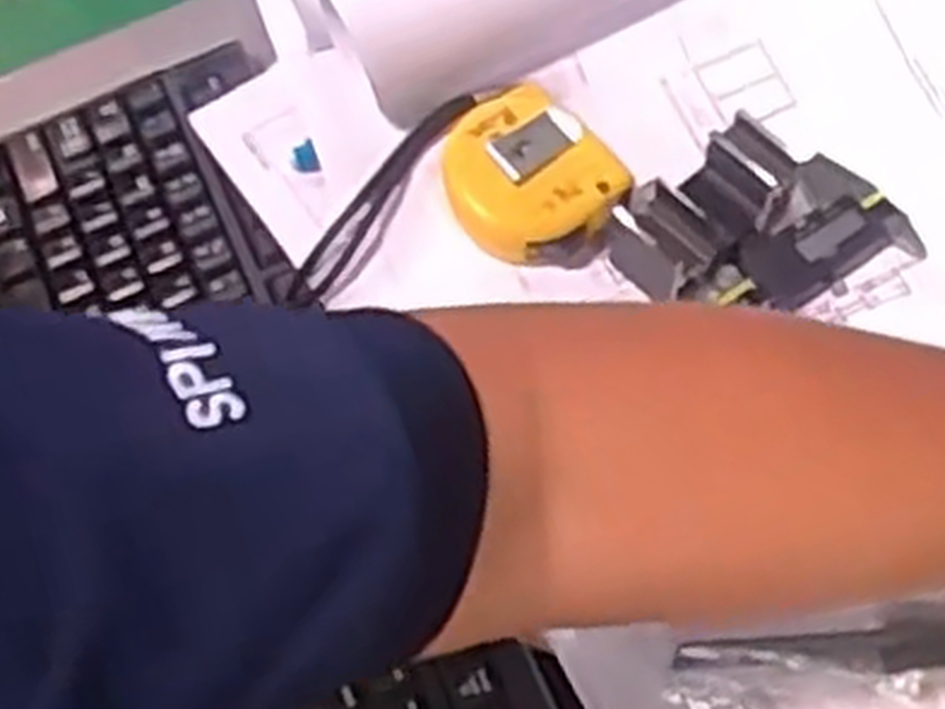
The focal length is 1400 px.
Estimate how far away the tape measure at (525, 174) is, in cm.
56.9
